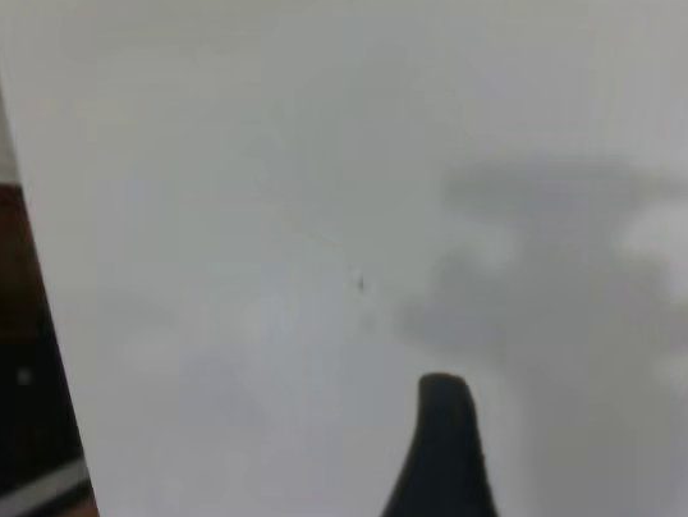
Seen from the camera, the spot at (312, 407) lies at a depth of 48.5 centimetres.
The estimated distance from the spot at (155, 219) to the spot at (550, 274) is 25.2 centimetres.
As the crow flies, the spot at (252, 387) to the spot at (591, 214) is 23.0 centimetres.
